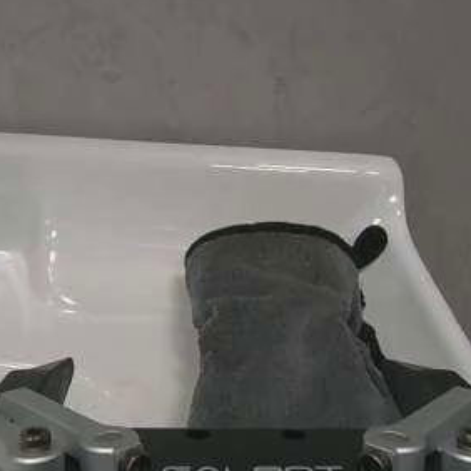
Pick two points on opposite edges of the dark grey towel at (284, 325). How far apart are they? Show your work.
Physical size: about 8.6 cm
Opposite edges: (195, 327), (370, 325)
Apparent size = sqrt((370 - 195)^2 + (327 - 325)^2) = 175 px
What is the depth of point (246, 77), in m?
0.39
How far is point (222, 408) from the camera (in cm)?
26.4
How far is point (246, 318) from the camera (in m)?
0.29
